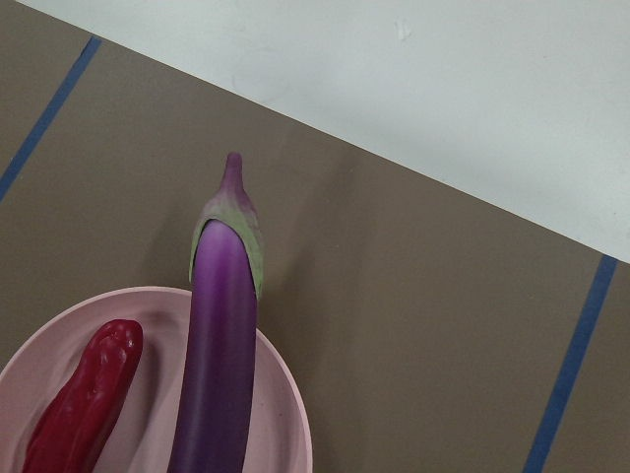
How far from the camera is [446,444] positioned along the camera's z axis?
27.9 centimetres

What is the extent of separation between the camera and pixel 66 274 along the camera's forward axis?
31.3 centimetres

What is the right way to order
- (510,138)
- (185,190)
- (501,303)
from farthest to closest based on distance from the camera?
(510,138)
(185,190)
(501,303)

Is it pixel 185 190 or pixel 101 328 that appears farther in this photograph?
pixel 185 190

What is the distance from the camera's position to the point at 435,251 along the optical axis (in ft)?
0.998

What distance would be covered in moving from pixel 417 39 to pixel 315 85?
11.1cm

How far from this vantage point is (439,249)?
30.4cm

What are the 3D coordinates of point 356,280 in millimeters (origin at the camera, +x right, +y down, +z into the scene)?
(28, 28, 302)

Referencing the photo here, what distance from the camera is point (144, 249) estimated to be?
12.36 inches

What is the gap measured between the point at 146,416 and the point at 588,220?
385 mm

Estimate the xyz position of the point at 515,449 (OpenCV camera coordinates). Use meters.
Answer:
(0.121, 0.128, 0.276)

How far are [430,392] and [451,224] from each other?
0.110 metres

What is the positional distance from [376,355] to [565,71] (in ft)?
1.108

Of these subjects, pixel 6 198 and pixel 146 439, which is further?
pixel 6 198

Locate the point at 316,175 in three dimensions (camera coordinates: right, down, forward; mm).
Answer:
(1, -44, 319)

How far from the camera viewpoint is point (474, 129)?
0.423m

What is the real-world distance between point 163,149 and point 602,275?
1.017ft

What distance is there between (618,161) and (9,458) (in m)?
0.521

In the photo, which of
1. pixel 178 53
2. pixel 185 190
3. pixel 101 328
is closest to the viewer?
pixel 101 328

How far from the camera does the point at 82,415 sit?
258 millimetres

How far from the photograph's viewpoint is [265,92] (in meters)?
0.443

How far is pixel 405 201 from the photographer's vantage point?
1.024 feet

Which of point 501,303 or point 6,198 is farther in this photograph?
point 6,198
